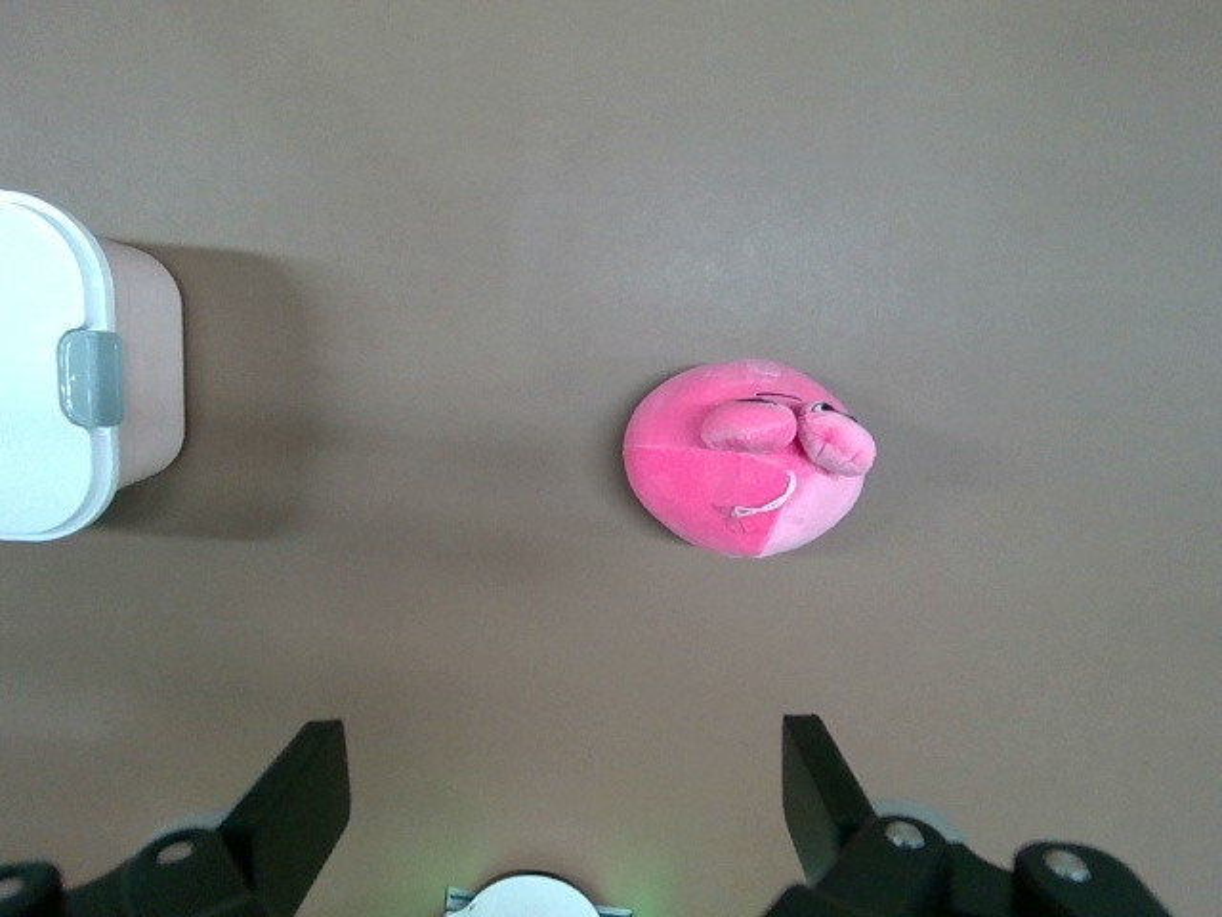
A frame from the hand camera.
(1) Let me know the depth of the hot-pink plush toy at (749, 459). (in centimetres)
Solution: Approximately 50.2 cm
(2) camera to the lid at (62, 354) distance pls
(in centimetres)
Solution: Approximately 48.3 cm
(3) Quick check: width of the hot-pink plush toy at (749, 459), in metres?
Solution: Approximately 0.163 m
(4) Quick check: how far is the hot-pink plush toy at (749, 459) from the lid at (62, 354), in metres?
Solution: Approximately 0.462 m
